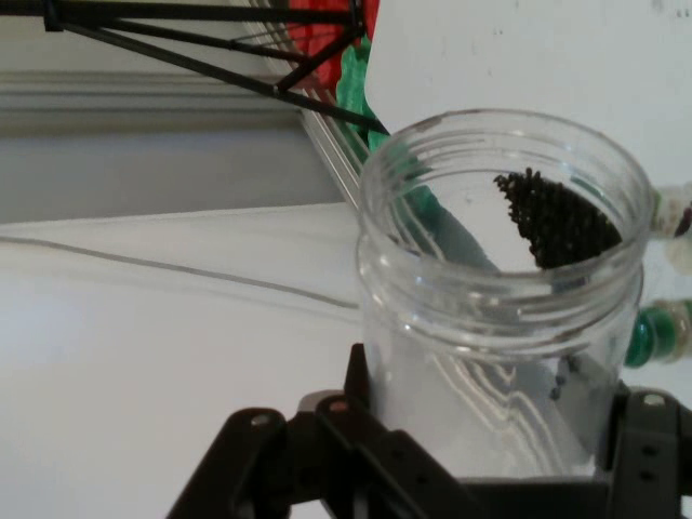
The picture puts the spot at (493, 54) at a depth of 0.652 m.
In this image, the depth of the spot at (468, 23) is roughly 0.685 m.
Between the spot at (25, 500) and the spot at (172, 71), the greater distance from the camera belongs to the spot at (172, 71).
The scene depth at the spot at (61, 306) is 0.804 m.
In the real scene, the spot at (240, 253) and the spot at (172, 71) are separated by 0.440 m, point to point.
